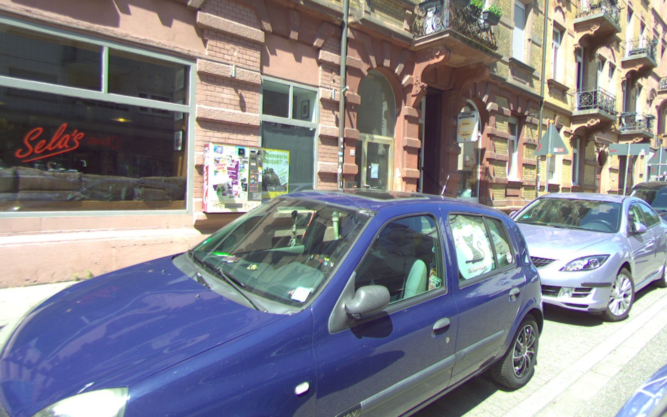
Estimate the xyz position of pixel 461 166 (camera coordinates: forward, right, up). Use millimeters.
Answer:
(12060, 3902, 1215)

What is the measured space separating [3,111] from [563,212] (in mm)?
11527

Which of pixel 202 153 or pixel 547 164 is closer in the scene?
pixel 202 153

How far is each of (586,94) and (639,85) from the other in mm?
10811

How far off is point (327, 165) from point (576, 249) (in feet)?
14.7

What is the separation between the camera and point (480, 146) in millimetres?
11520

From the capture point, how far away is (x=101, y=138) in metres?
9.98

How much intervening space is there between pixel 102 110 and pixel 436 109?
773 centimetres

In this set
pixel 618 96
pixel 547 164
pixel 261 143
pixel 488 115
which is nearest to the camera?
pixel 261 143

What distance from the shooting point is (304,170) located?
7.43m

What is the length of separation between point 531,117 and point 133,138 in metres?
12.3

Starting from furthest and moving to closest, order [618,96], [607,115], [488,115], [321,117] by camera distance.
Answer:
[618,96] → [607,115] → [488,115] → [321,117]

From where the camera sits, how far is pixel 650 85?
75.6ft

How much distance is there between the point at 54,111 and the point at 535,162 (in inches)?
567

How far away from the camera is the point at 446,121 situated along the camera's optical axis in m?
10.0

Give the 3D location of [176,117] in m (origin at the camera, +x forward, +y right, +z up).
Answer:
(5.84, -2.34, 1.30)

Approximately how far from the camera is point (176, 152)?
5868 millimetres

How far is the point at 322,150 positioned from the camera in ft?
25.2

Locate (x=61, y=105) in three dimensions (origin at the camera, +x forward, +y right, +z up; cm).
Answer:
(936, -650, 237)

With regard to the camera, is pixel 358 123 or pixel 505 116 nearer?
pixel 358 123

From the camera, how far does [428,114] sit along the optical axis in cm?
1041

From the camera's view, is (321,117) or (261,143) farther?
(321,117)

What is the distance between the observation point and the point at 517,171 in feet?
44.0
